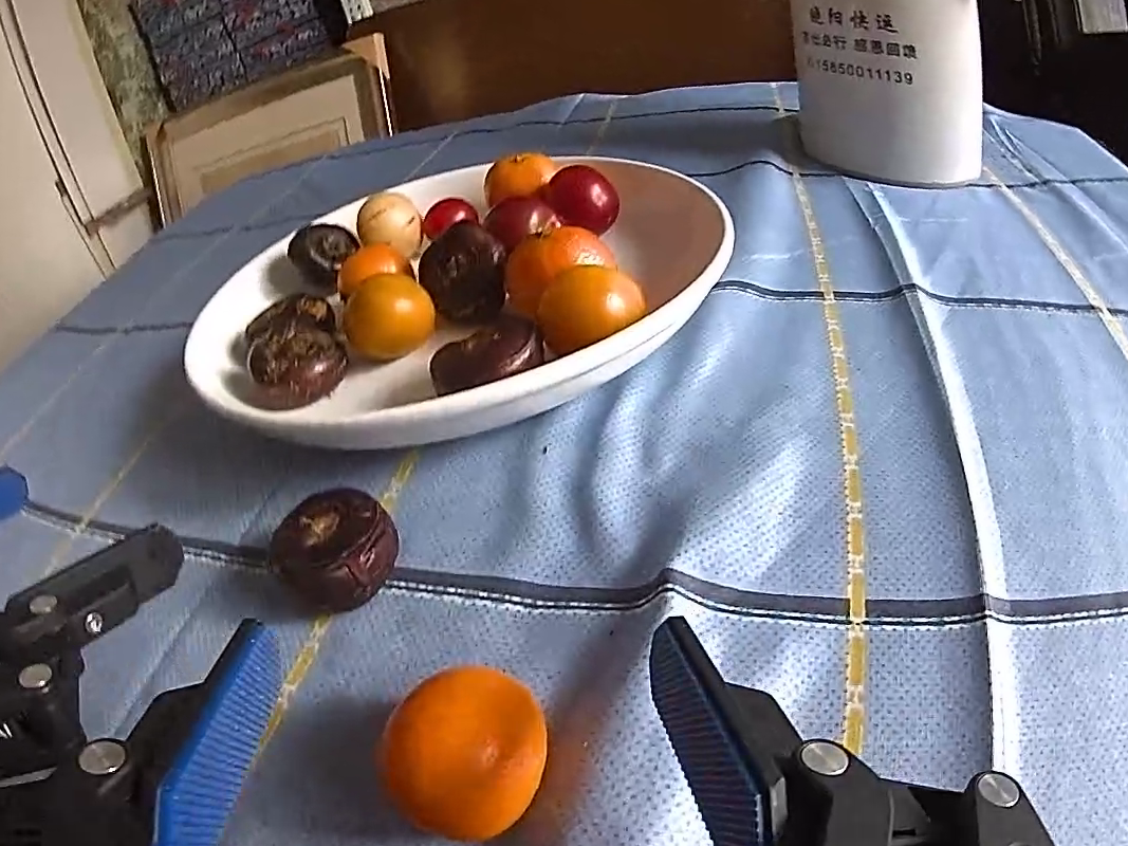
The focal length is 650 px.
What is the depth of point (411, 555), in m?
0.205
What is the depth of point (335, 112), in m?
1.158
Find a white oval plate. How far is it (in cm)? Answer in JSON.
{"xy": [671, 238], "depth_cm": 28.6}
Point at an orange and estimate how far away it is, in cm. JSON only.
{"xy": [460, 758], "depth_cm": 12.1}
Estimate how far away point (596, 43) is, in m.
0.992
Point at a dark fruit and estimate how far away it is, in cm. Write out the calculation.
Location: (336, 544)
Edge pixels: (297, 593), (376, 503)
Span in the image = sqrt((376 - 297)**2 + (593 - 503)**2) = 120 px
Actual span ~ 3.7 cm
Distance = focal length * actual span / span in the image = 650 * 3.7 / 120 = 20.0 cm
